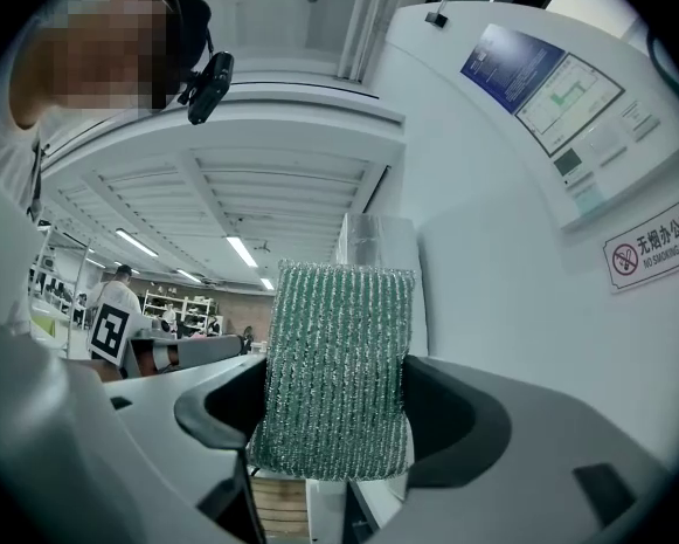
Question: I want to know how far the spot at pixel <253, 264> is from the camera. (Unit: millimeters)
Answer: The depth is 2943 millimeters.

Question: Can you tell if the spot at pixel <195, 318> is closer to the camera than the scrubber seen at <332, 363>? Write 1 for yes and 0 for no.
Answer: 0

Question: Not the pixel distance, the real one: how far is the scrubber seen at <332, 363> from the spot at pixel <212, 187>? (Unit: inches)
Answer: 96 inches or so.

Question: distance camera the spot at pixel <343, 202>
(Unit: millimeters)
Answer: 2048 millimeters, roughly.

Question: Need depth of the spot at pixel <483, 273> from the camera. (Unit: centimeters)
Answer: I'd estimate 52 centimeters.

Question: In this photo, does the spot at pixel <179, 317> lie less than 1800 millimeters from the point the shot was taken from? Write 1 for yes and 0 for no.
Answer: 0

